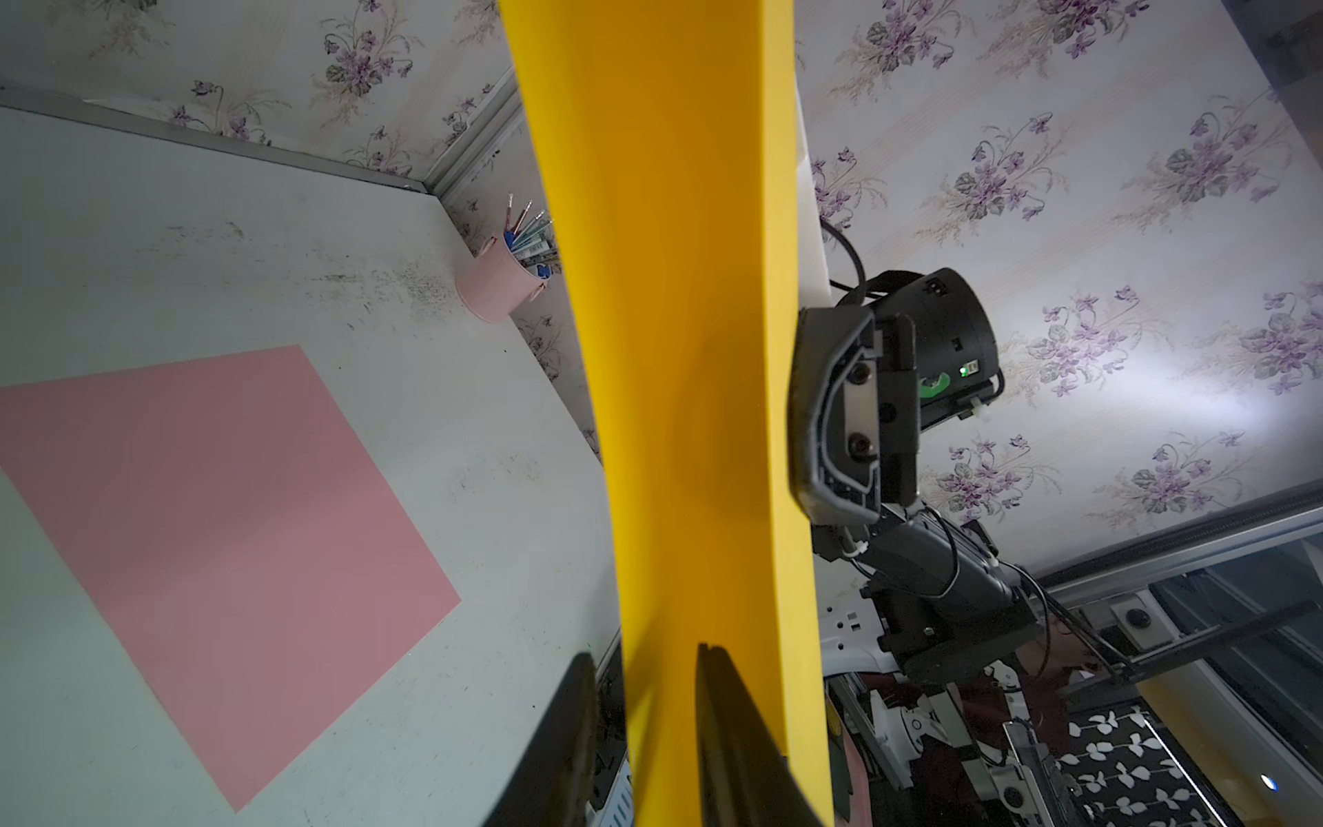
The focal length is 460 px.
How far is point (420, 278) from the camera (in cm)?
67.0
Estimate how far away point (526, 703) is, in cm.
49.0
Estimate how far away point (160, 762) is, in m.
0.280
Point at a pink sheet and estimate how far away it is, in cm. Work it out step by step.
Location: (209, 495)
Endpoints: (125, 371), (351, 703)
Size in pixels = sqrt((351 - 125)**2 + (703 - 371)**2) = 402 px
Actual size ~ 29.6 cm
Distance = focal length * actual size / size in pixels = 460 * 29.6 / 402 = 33.9 cm
